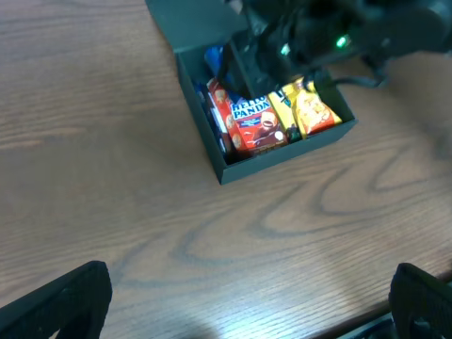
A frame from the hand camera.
Give the depth of the lid at [199, 23] relative to the camera.
Options: 0.451 m | 0.797 m
0.451 m
sideways + vertical offset from gripper axis to the lid at [199, 23]
Options: 0.073 m left, 0.069 m up | 0.073 m left, 0.069 m down | 0.073 m right, 0.069 m down | 0.073 m right, 0.069 m up
0.073 m left, 0.069 m up
